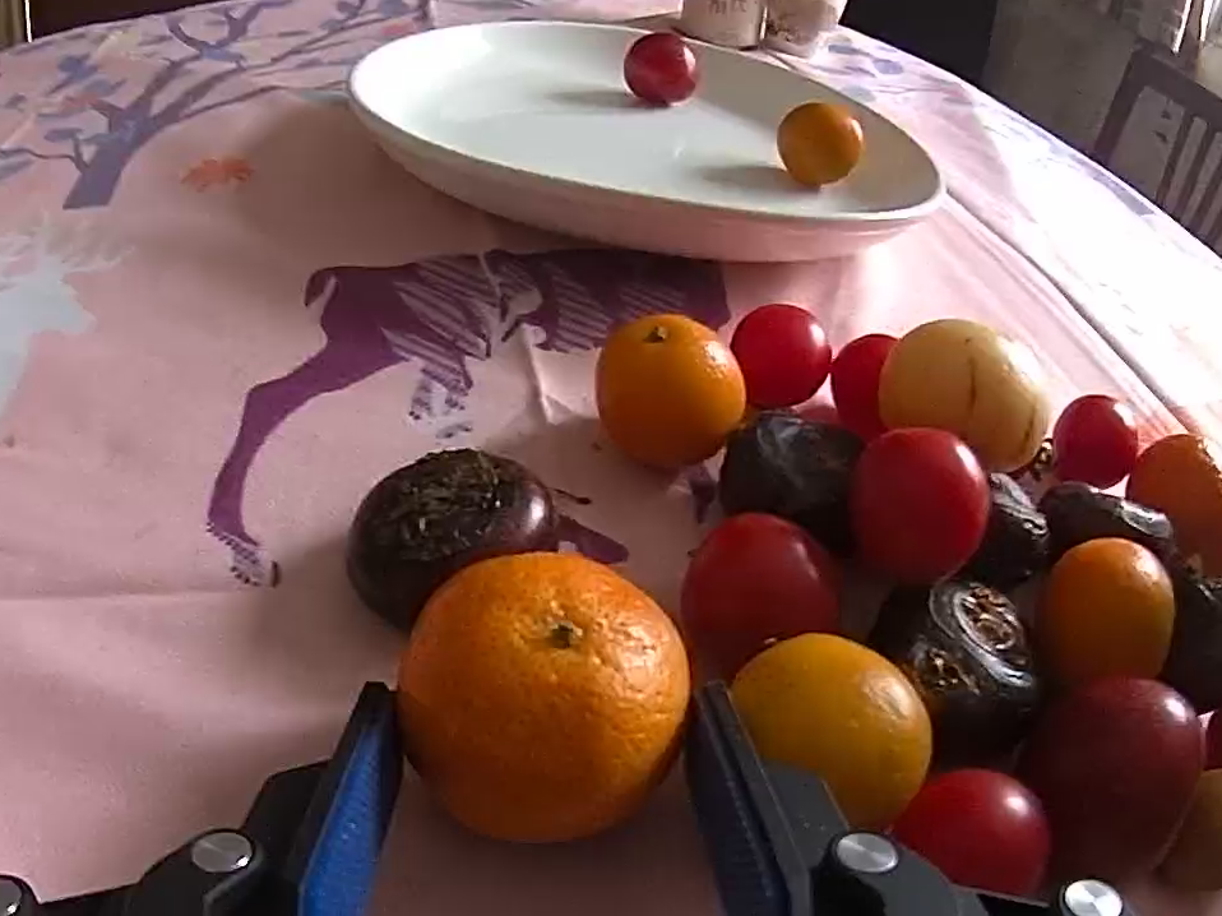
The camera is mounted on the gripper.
Prompt: Starting above the large orange seen at 545,692, does the gripper need to move right in the image to reach the small orange seen at 822,142?
Response: yes

Prompt: If you removed whichever of the small orange seen at 822,142 or the large orange seen at 545,692 is further left in the image, which would remain?
Response: the small orange

Prompt: Moving at the same steady speed straight from the camera, which could the gripper reach first, the red fruit seen at 662,66 or the large orange seen at 545,692?
Response: the large orange

Prompt: With scissors working up from the picture's bottom, which of the red fruit seen at 662,66 or the large orange seen at 545,692 do they reach first?
Response: the large orange

Prompt: Considering only the small orange seen at 822,142 and the large orange seen at 545,692, is the small orange seen at 822,142 in the foreground or the background?
Response: the background

